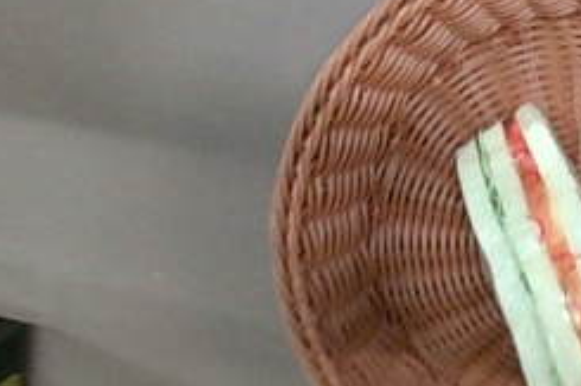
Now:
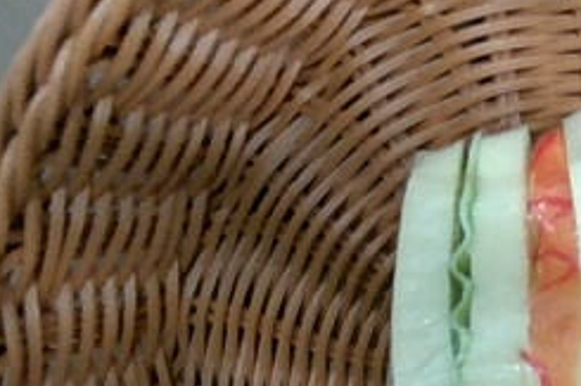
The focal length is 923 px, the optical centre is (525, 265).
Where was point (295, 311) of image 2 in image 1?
[426, 244]
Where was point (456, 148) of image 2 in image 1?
[472, 140]
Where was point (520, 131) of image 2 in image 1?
[498, 124]
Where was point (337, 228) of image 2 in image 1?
[432, 197]
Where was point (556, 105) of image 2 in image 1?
[510, 105]
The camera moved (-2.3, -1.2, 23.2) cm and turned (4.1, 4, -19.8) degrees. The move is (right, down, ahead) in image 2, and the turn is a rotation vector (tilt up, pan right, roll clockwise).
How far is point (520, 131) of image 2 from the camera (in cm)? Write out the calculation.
Same point in image 1: (498, 124)
Lens distortion: small
With the camera's turn undone = (498, 124) rotated by (-4.1, -4, 19.8) degrees = (473, 178)
Parallax in x = 473 - 520 = -47 px
Pixels from centre = 473 - 525 = -52 px
Depth = (focal length * move right - pixels from centre * move ahead) / parallax = (923 * (-2.3) - (-52) * 23.2) / (-47) = (-2122.9 - (-1206.4)) / (-47) = -916.5 / (-47) = 19.5 cm
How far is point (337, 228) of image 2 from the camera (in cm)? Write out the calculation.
Same point in image 1: (432, 197)
Lens distortion: small
With the camera's turn undone = (432, 197) rotated by (-4.1, -4, 19.8) degrees = (386, 223)
Parallax in x = 386 - 337 = 49 px
Pixels from centre = 386 - 525 = -139 px
Depth = (focal length * move right - pixels from centre * move ahead) / parallax = (923 * (-2.3) - (-139) * 23.2) / 49 = (-2122.9 - (-3224.8)) / 49 = 1101.9 / 49 = 22.5 cm
